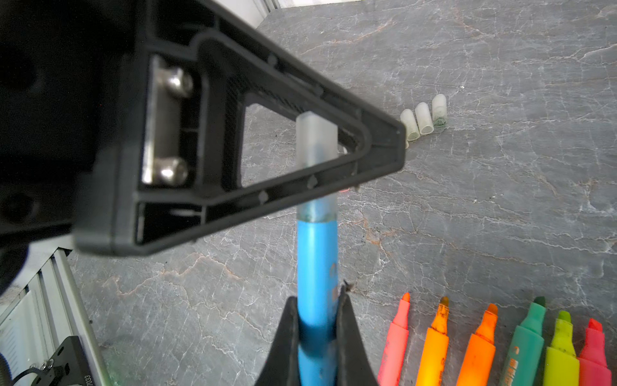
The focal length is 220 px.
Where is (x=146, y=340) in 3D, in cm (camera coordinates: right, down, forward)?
(-21.4, 18.1, 27.3)

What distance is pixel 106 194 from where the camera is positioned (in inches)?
2.26

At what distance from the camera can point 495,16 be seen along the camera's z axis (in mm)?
306

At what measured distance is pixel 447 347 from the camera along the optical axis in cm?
16.8

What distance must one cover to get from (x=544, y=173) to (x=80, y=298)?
24.97 inches

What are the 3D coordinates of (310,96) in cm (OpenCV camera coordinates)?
(-0.2, -2.7, 7.1)

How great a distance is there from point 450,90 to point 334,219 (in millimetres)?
286

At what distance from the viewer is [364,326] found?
0.200 m

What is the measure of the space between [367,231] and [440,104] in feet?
0.545

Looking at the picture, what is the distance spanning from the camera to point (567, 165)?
199mm

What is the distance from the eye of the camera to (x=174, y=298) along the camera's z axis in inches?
11.25

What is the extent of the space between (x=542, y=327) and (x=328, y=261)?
198 mm

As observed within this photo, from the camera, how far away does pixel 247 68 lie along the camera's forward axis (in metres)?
0.068

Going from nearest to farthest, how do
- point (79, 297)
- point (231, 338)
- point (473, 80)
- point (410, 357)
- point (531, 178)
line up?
point (410, 357), point (531, 178), point (231, 338), point (473, 80), point (79, 297)

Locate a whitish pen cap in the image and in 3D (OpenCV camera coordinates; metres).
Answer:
[315,140], at (0.000, -0.015, 0.078)

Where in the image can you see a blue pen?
(317, 261)

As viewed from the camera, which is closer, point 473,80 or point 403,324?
point 403,324

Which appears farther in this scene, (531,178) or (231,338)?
(231,338)

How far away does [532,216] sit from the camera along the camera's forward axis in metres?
0.191
